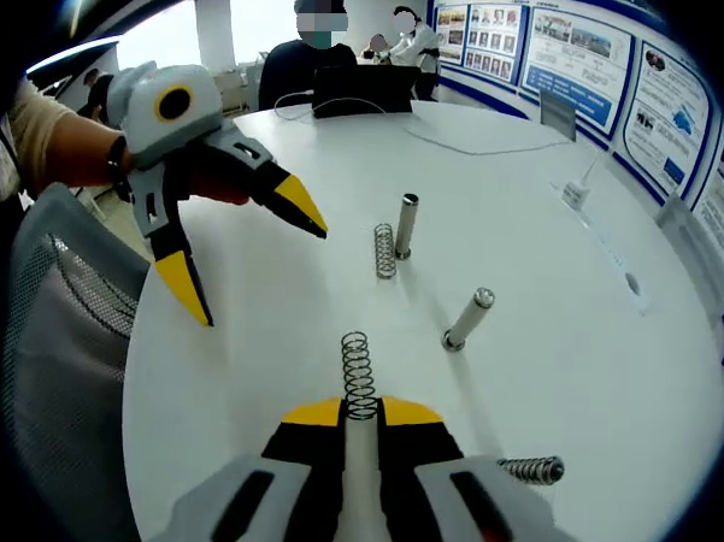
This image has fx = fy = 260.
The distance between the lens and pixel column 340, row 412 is 3 inches.
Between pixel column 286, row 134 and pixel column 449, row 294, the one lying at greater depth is pixel column 286, row 134.
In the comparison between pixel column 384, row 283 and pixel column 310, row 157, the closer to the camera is pixel column 384, row 283.
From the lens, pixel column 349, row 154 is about 13 inches away.
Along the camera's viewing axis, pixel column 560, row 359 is 6 inches out.
